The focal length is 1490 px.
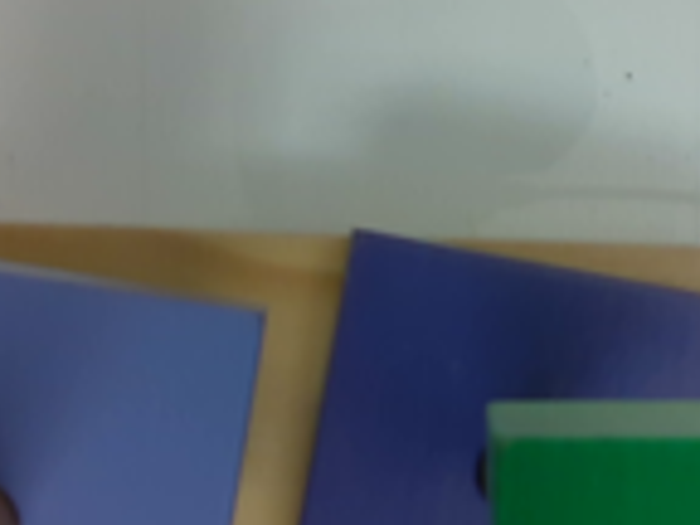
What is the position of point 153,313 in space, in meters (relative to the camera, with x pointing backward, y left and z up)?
(-0.229, 0.030, -0.008)

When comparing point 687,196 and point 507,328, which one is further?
point 687,196

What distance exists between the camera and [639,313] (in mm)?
285

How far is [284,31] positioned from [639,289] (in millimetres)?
93

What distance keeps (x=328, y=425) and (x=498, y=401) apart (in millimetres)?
33

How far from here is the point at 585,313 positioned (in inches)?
11.22

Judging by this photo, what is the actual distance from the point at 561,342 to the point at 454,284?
24 mm

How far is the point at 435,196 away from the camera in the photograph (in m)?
0.318

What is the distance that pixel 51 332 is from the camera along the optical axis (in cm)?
22.8

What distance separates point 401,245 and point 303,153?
43mm

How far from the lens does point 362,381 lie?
0.287 m

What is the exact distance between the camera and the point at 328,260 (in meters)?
0.302

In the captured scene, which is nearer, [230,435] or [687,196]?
[230,435]

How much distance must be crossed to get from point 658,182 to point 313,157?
0.074 m

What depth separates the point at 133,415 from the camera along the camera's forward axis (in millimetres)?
228

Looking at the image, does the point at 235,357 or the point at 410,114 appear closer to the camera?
the point at 235,357

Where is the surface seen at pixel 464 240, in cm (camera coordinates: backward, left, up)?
(-31.2, -2.4, 0.5)

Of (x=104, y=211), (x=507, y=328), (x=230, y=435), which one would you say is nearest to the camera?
(x=230, y=435)

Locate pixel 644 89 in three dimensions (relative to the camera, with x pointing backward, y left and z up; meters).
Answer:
(-0.318, -0.063, 0.037)

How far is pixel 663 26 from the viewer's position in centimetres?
31.8

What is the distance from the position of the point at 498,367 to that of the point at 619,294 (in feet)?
0.090

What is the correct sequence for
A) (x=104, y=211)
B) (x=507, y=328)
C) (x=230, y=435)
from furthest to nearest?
1. (x=104, y=211)
2. (x=507, y=328)
3. (x=230, y=435)

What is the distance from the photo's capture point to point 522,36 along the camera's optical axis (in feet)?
1.042
